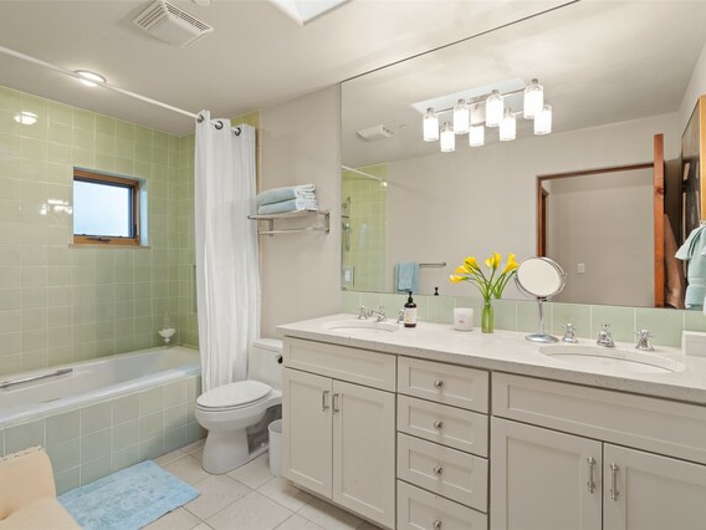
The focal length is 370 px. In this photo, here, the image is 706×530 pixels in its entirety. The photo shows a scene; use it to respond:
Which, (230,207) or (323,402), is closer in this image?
(323,402)

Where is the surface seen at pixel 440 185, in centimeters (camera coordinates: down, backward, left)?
(-44, -206, -48)

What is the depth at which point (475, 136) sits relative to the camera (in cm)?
195

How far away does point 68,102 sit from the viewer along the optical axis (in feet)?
8.73

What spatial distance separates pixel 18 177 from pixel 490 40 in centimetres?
305

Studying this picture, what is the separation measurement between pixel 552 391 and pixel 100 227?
3304 millimetres

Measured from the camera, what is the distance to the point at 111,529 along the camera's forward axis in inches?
66.0

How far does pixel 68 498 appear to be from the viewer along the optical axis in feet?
6.18

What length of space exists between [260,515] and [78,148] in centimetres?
282

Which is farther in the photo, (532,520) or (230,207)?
(230,207)

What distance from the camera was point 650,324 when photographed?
155 centimetres

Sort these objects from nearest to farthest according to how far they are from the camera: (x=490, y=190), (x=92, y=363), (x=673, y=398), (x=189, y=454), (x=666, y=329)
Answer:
(x=673, y=398)
(x=666, y=329)
(x=490, y=190)
(x=189, y=454)
(x=92, y=363)

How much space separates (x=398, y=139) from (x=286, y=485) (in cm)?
205

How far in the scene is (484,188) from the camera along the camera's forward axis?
6.35 ft

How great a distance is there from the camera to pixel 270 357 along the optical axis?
2.52 m

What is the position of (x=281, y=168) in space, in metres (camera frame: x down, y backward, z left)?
(-0.70, -2.68, 0.52)

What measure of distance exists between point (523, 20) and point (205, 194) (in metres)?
2.01

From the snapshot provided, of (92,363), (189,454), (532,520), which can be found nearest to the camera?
(532,520)

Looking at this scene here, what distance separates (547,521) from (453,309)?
0.99 meters

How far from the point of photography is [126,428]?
2164 millimetres

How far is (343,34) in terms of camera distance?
6.09 ft

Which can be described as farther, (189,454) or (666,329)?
(189,454)

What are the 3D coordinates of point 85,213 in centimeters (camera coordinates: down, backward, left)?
(-41, -288, 211)
